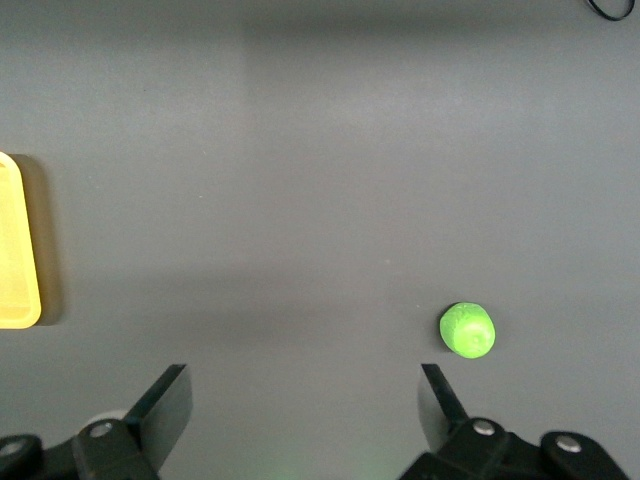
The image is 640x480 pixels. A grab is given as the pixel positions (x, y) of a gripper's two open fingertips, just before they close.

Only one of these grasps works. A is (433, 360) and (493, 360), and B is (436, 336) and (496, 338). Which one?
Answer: B

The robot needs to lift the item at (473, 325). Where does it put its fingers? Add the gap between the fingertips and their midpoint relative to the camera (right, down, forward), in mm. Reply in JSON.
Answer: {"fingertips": [[442, 348], [492, 310]], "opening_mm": 90, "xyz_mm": [209, 128, 557]}

